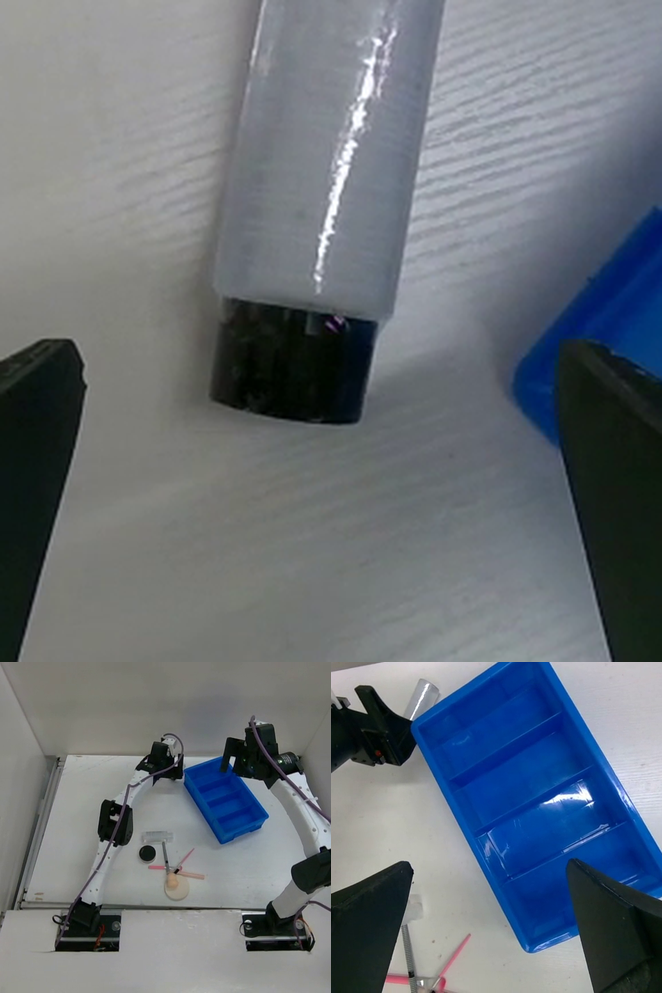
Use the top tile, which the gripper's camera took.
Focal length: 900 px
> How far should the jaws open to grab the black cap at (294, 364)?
0.02 metres
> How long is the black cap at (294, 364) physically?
0.03 metres
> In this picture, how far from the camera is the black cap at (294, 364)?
0.16 metres
